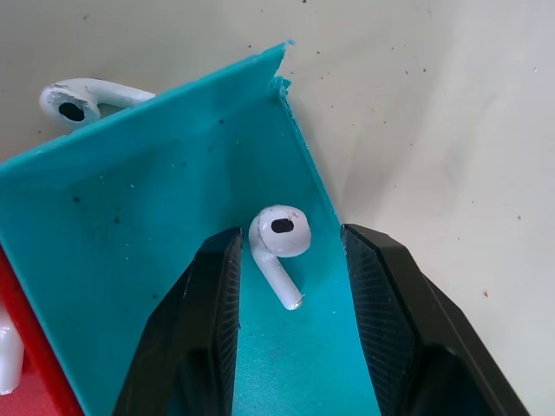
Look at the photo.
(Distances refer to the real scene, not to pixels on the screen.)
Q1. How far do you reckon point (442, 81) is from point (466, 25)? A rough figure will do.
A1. ~22 mm

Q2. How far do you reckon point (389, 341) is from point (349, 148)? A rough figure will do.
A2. ~72 mm

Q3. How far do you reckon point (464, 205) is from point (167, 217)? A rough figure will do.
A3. ~109 mm

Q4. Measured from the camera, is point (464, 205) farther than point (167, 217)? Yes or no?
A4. yes

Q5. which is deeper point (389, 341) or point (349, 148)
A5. point (349, 148)

